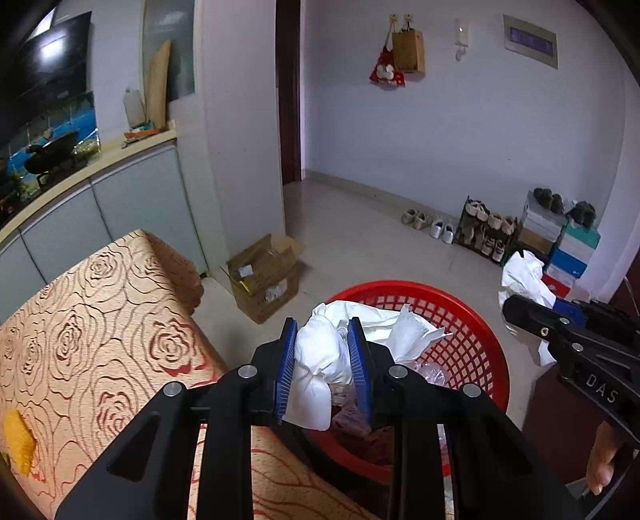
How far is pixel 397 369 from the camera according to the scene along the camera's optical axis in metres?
0.076

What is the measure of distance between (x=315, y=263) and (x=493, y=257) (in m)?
1.149

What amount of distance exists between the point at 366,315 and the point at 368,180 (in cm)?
201.6

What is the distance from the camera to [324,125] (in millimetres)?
1895

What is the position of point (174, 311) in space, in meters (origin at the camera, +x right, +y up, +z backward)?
(-0.148, -0.046, -0.217)

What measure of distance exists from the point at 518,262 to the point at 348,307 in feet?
0.387

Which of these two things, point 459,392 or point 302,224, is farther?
point 302,224

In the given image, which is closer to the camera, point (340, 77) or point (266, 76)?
point (266, 76)

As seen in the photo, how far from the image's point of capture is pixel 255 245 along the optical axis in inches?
39.95

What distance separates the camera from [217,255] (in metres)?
1.019

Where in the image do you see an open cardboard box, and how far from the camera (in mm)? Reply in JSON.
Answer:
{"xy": [264, 275], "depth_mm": 918}

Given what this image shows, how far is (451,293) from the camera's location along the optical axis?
3.780 ft

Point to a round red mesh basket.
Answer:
(475, 319)

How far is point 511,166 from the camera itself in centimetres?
113.8

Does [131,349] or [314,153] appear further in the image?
[314,153]

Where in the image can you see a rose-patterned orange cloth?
(91, 319)

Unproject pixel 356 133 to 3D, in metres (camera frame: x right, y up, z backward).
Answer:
(0.296, 1.063, -1.759)

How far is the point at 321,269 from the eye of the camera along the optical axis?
4.225 feet

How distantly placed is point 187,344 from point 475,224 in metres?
1.634

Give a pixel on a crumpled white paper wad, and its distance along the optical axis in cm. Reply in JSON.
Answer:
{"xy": [320, 359], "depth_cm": 10.2}

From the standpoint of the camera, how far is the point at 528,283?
0.374 ft
